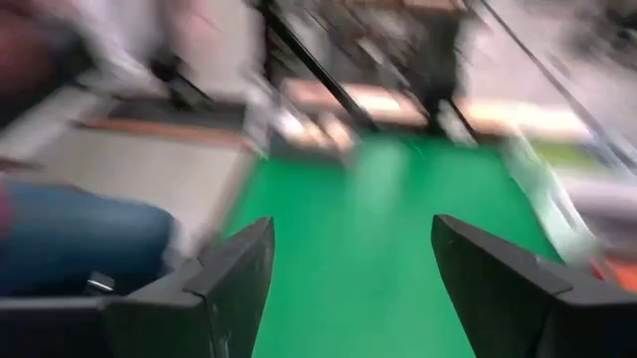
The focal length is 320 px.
The point at (x=388, y=177) vs the point at (x=605, y=228): is the first one farther from the camera? Write 1 for yes and 0 for no.
1

The point at (x=313, y=186) vs the point at (x=237, y=114): is the first one farther from the camera? Write 1 for yes and 0 for no.
0

The point at (x=476, y=224) vs the point at (x=312, y=70): is the first one farther from the camera? Write 1 for yes and 0 for no.
0

